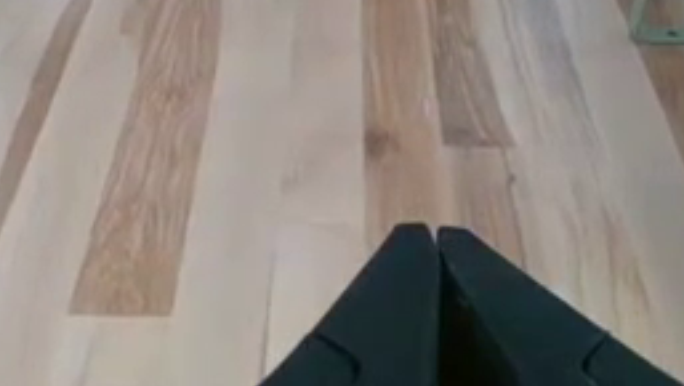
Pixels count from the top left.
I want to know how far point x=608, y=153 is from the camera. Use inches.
I'd estimate 18.5 in.
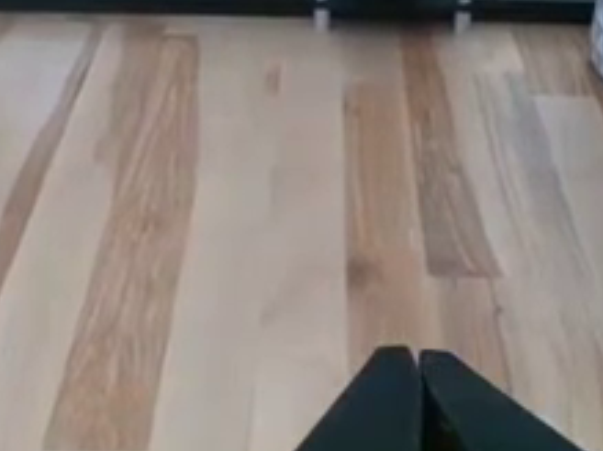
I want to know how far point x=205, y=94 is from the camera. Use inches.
I'd estimate 23.8 in.
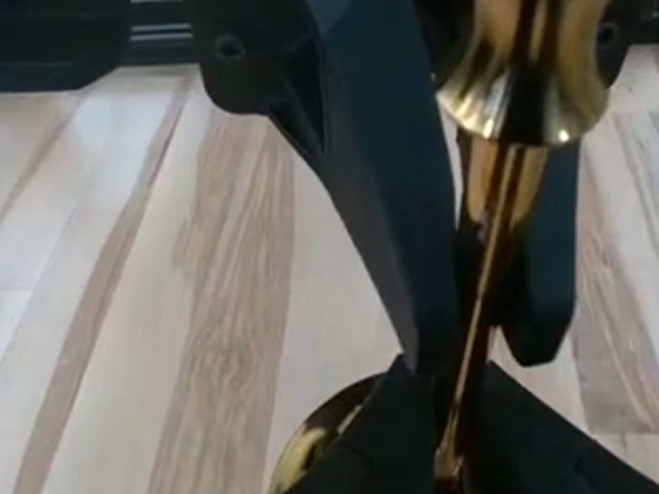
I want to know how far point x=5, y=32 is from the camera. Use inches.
I'd estimate 5.0 in.
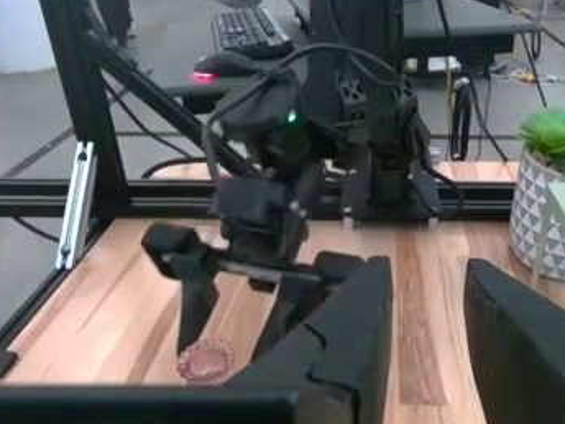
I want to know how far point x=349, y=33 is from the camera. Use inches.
I'd estimate 19.1 in.
